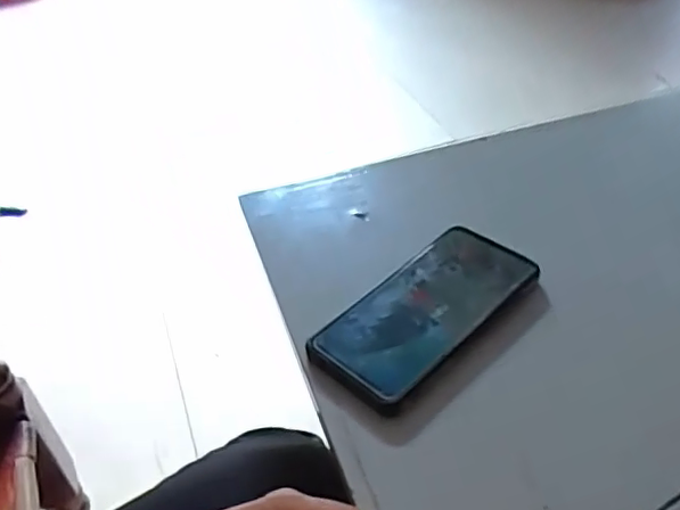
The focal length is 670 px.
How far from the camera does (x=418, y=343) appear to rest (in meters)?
0.448

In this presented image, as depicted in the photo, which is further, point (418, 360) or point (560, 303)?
point (560, 303)

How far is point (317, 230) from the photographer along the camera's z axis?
56.9 cm

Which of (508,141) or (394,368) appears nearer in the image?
(394,368)

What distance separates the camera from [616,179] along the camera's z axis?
754mm

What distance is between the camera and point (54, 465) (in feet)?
2.818

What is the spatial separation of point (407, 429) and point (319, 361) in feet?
0.236

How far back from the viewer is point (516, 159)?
693 mm

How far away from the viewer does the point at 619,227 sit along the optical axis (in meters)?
0.789

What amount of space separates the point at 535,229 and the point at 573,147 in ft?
0.349

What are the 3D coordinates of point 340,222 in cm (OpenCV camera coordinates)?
(0.0, -2.8, 57.0)

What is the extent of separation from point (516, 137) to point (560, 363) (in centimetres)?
25.2

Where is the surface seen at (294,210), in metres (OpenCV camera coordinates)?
(-0.039, -0.039, 0.579)

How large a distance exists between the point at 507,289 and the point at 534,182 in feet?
0.945

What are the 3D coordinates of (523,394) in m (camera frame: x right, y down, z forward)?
(0.143, 0.109, 0.525)

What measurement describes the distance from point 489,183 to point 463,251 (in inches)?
9.03

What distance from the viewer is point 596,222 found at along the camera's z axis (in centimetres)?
77.6

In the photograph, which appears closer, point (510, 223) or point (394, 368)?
point (394, 368)

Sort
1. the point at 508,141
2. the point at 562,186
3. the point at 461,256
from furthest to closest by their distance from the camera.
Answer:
the point at 562,186 > the point at 508,141 > the point at 461,256

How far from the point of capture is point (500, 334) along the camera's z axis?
454 millimetres

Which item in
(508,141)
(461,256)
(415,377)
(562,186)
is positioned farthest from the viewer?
(562,186)

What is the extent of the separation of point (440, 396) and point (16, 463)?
0.509 metres

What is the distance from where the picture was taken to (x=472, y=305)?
0.466 metres
